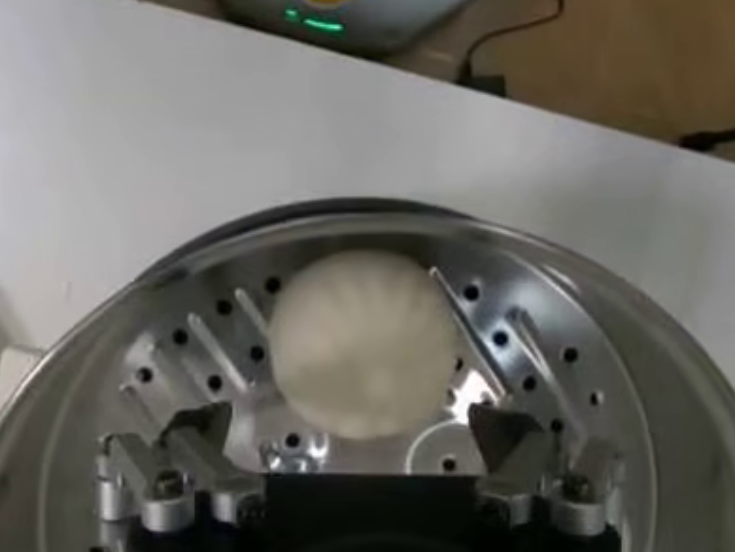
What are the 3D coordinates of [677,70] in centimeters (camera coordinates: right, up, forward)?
(60.1, 40.0, 126.0)

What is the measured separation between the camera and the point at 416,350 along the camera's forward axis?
226 millimetres

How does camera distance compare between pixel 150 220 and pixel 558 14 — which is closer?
pixel 150 220

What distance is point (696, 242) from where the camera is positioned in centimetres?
46.4

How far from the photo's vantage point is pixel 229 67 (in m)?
0.393

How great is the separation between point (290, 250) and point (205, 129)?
178 mm

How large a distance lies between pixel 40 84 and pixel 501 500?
0.365 meters

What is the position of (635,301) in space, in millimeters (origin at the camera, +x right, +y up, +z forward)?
(85, -8, 205)

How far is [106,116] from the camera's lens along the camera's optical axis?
1.255 feet

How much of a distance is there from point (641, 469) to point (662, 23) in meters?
1.193

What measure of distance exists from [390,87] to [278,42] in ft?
0.255

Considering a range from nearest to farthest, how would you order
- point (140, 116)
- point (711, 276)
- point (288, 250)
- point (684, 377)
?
point (684, 377)
point (288, 250)
point (140, 116)
point (711, 276)

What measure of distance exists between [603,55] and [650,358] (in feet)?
3.695

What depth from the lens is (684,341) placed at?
0.684 feet

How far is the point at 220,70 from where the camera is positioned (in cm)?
39.2

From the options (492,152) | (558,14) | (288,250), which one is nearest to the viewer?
(288,250)

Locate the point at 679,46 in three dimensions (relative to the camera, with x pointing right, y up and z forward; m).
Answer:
(0.602, 0.445, 1.254)

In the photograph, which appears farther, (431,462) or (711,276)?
(711,276)

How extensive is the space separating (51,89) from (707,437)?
0.391 metres

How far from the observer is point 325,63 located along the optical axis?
0.404 meters

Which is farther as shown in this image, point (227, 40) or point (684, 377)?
point (227, 40)

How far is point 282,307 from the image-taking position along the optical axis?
9.63 inches

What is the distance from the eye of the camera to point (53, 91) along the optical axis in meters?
0.375
